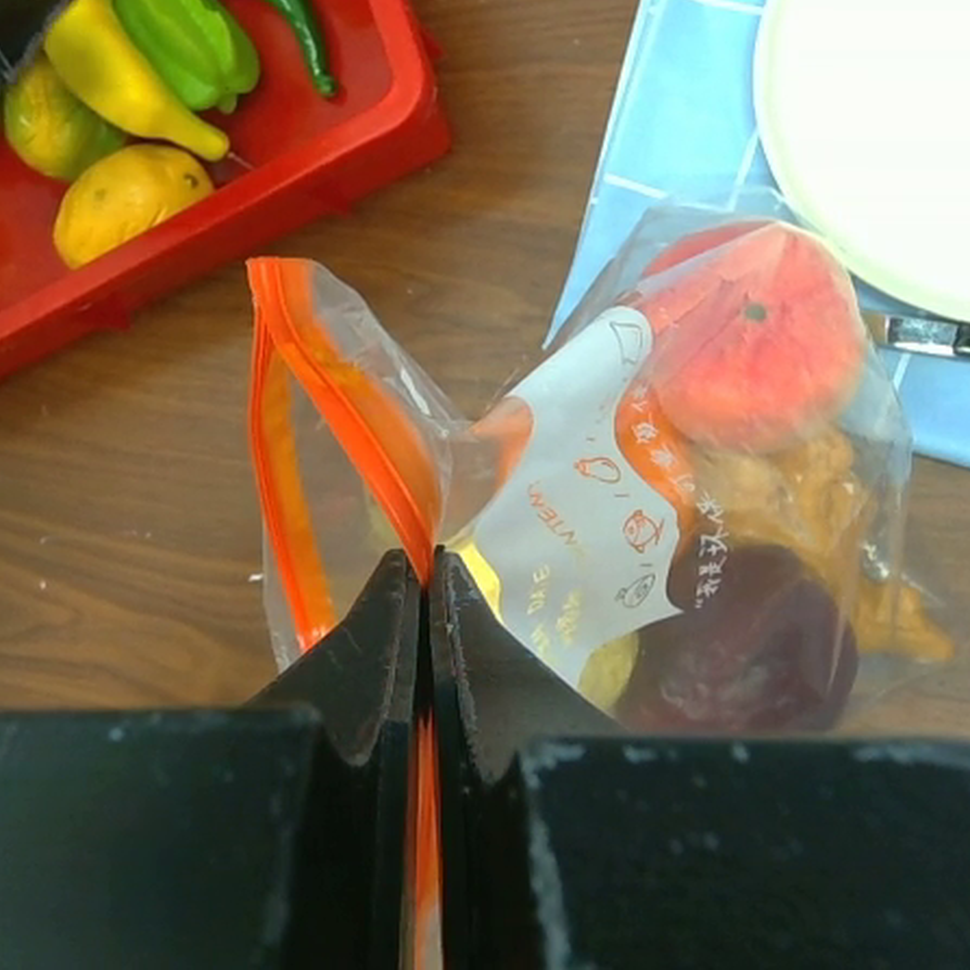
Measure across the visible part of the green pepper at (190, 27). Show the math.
Physical span: about 4.2 cm
Endpoints: (150, 60), (219, 4)
Span in the image = sqrt((219 - 150)^2 + (60 - 4)^2) = 89 px
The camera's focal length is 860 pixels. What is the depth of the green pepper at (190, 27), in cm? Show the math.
Distance from the camera = focal length * physical span / span in the image = 860 * 4.2 / 89 = 40.6 cm
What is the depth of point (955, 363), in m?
0.322
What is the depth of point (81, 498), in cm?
49.5
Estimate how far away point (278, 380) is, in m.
0.155
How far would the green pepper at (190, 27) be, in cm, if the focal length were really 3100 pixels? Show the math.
Distance from the camera = focal length * physical span / span in the image = 3100 * 4.2 / 89 = 146.3 cm
